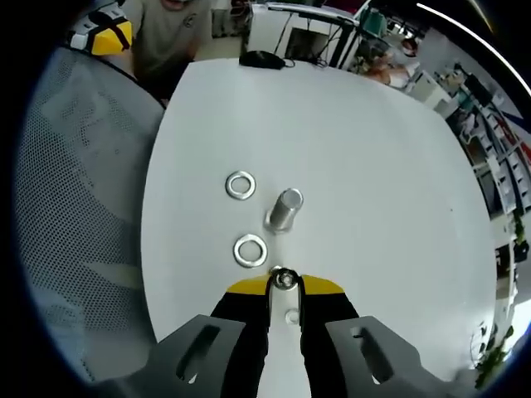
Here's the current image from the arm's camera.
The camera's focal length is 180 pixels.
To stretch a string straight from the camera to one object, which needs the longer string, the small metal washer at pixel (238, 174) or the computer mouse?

the computer mouse

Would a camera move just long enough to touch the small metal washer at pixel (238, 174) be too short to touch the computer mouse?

yes

